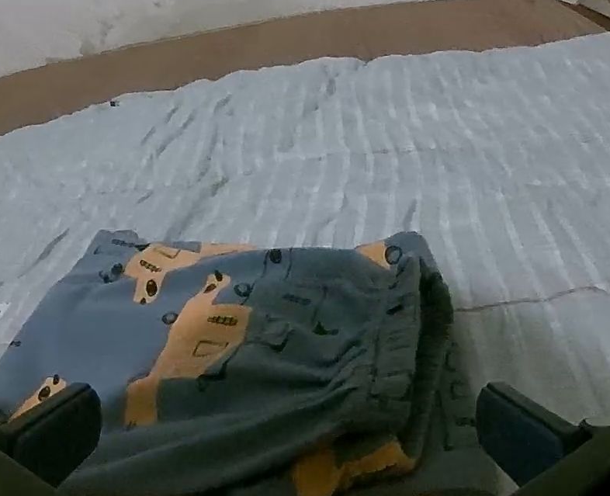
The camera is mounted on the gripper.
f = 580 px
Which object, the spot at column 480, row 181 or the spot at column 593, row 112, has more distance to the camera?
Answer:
the spot at column 593, row 112
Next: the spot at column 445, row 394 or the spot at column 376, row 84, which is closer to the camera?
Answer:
the spot at column 445, row 394
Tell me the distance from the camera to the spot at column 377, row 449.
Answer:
182 mm
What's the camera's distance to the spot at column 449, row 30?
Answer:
1021 mm
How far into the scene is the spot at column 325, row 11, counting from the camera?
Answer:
1370 mm
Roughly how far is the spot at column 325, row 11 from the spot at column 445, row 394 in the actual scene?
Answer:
1327 mm
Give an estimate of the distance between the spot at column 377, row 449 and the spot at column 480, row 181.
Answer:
256 mm
